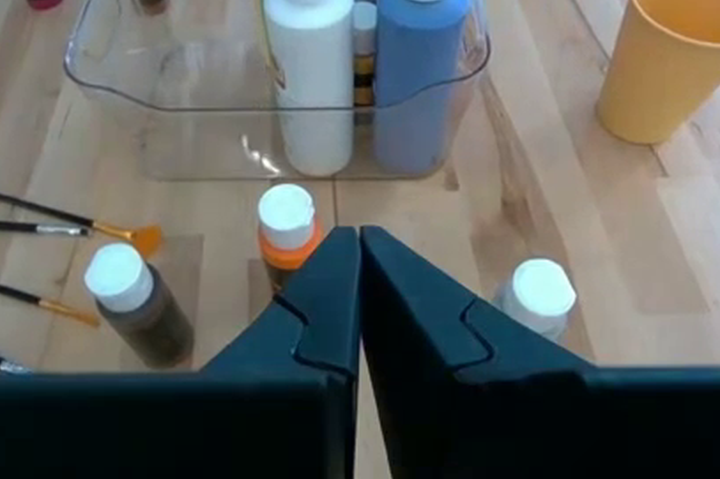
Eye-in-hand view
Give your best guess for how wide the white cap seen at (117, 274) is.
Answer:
3.2 centimeters
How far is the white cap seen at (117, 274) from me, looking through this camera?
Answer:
26.1 centimeters
